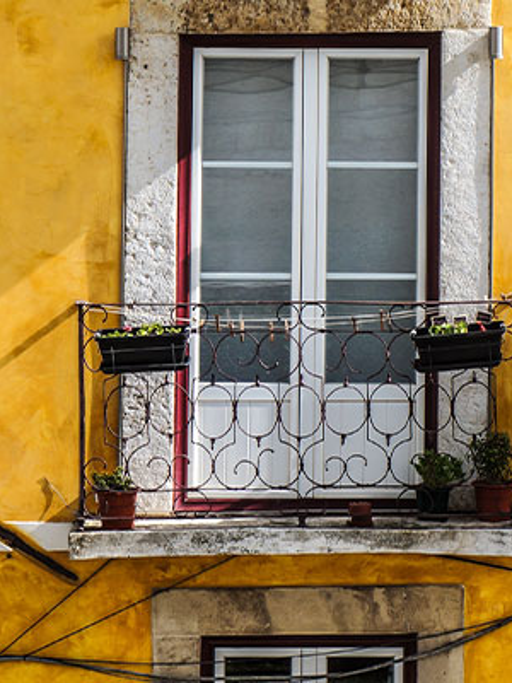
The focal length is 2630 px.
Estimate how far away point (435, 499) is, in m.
12.02
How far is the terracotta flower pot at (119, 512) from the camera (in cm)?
1177.3
